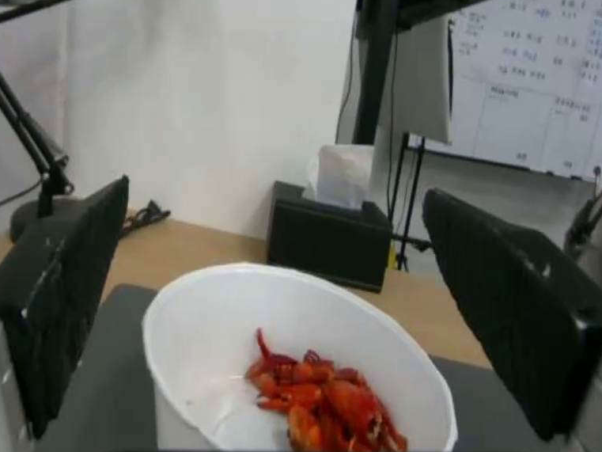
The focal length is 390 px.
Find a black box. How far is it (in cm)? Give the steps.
Pixel: (338, 244)
Endpoints: (270, 223), (388, 251)
Apparent span = √((388 − 270)² + (251 − 223)²) = 121 px
Actual span ≈ 20.3 cm
Distance = focal length × actual span / apparent span = 390 × 20.3 / 121 = 65.4 cm
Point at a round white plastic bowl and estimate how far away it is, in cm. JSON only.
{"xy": [202, 320], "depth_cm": 36.7}
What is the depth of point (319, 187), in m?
0.661
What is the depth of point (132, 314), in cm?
47.0
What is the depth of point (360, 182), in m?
0.659
